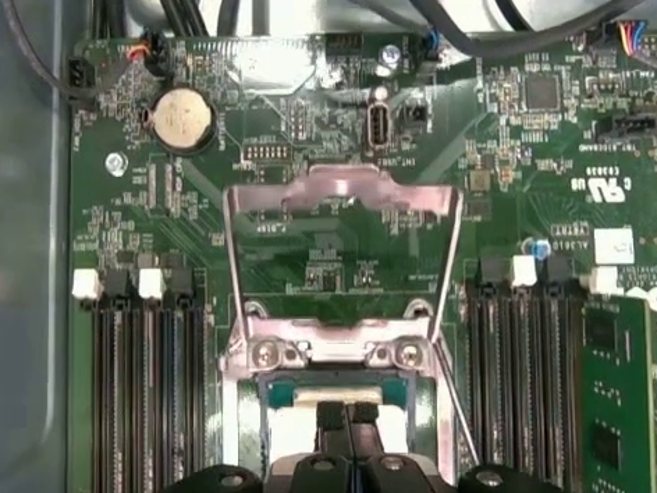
(1) If you read the photo like a line of Hebrew text, does the coin battery at column 178, row 117 come before or after the middle? Answer in JSON.
Solution: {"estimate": "after"}
(2) If a person described the upright green card at column 617, row 398 as being to the left of the coin battery at column 178, row 117 here, did they make an error? Answer in JSON.
Solution: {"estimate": "yes"}
